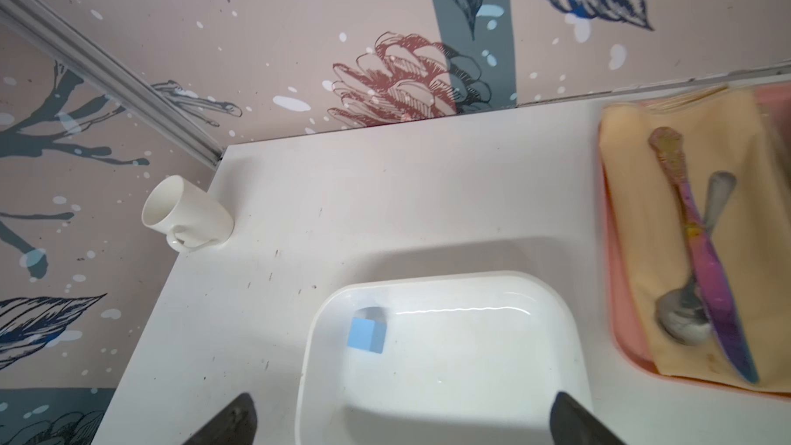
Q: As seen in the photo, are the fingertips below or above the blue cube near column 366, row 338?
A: Below
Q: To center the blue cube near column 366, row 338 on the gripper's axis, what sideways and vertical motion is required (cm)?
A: 4.1 left, 13.8 down
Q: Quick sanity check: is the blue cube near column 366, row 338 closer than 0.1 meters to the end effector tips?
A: Nope
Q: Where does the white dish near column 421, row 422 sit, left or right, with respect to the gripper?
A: right
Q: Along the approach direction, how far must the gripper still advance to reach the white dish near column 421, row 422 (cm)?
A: 12.4
